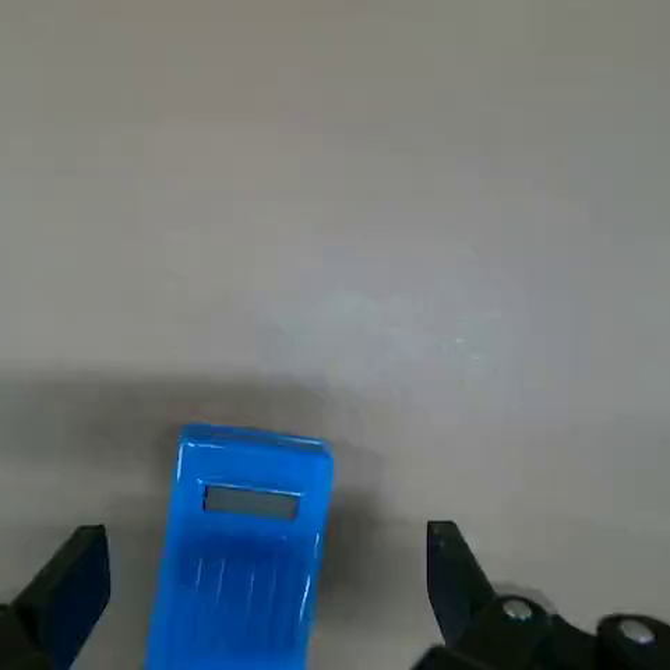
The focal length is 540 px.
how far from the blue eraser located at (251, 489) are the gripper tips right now 20 mm
